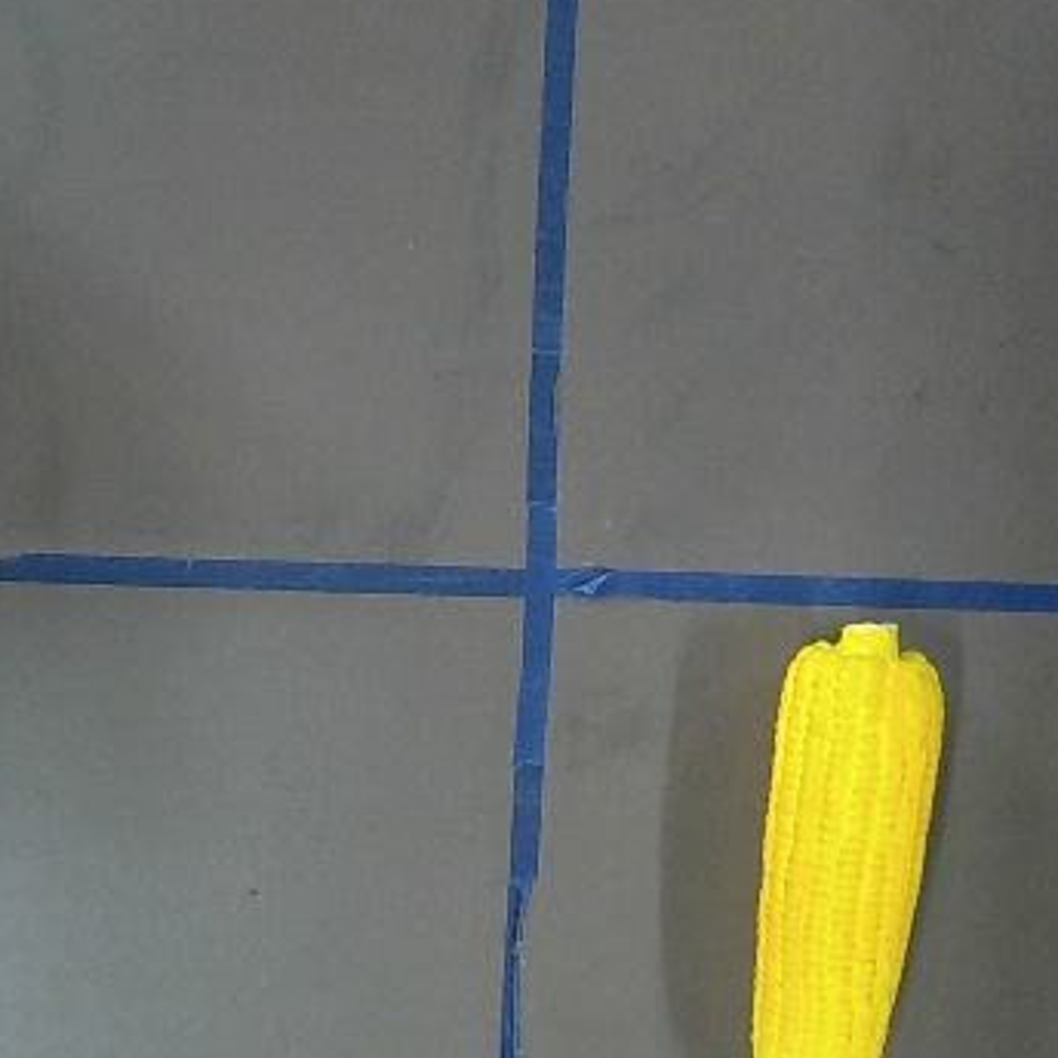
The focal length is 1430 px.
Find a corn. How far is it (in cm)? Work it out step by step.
Location: (856, 767)
Edges: (760, 897), (910, 913)
Size in pixels = sqrt((910 - 760)^2 + (913 - 897)^2) = 151 px
Actual size: about 4.6 cm
Depth = focal length * actual size / size in pixels = 1430 * 4.6 / 151 = 43.6 cm
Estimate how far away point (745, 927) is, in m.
0.494
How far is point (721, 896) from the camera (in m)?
0.492
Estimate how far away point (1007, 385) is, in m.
0.472
